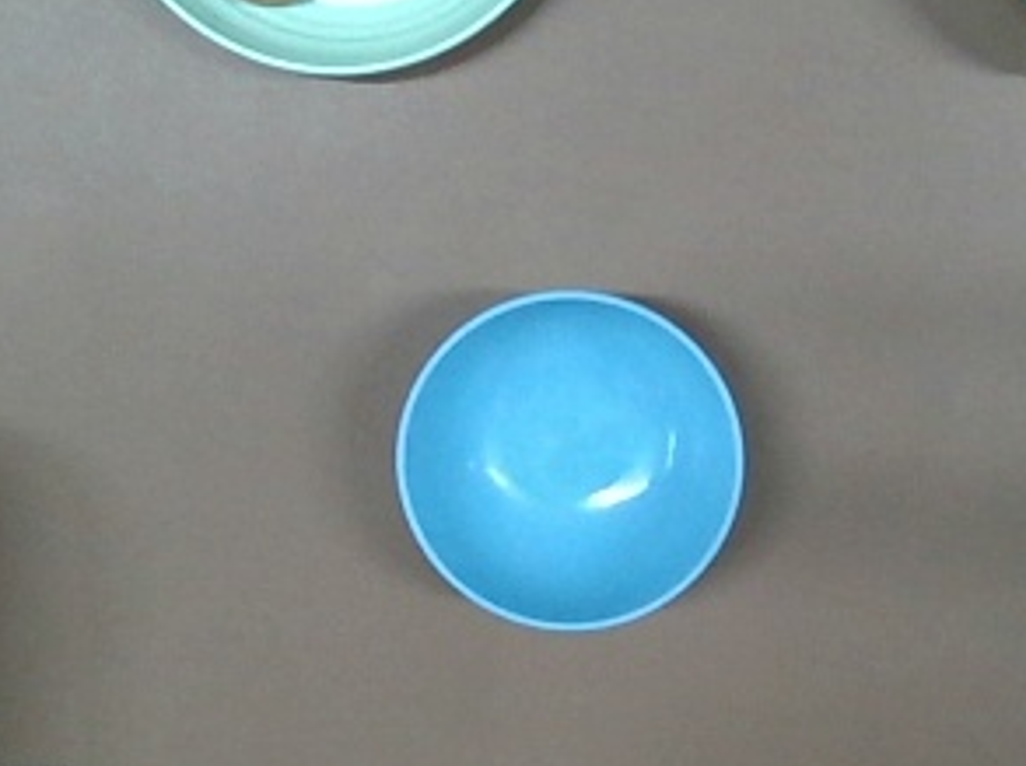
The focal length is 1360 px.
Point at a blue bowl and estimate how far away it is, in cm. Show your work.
Pixel: (569, 449)
Edges: (397, 459), (744, 459)
Apparent size = 744 - 397 = 347 px
True size ~ 13.8 cm
Depth = focal length * true size / apparent size = 1360 * 13.8 / 347 = 54.1 cm
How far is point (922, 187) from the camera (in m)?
0.559
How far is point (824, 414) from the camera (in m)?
0.576
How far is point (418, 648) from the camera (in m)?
0.600
